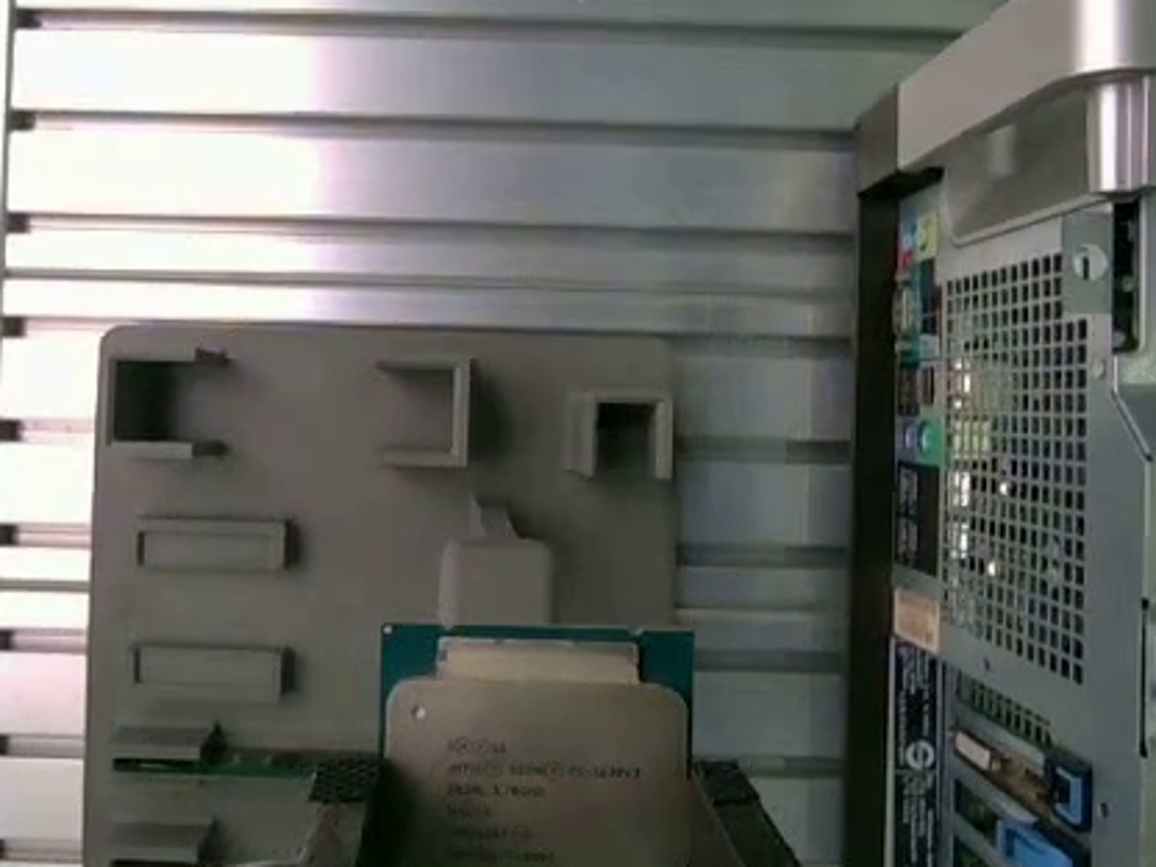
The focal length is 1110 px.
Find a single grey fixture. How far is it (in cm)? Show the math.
Position in the image: (282, 529)
Edges: (92, 603), (670, 620)
Size in the image = sqrt((670 - 92)^2 + (620 - 603)^2) = 578 px
Physical size ≈ 21.5 cm
Distance from the camera = focal length * physical size / size in the image = 1110 * 21.5 / 578 = 41.3 cm
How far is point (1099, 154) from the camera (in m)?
0.26
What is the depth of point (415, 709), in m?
0.15
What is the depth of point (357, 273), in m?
0.42
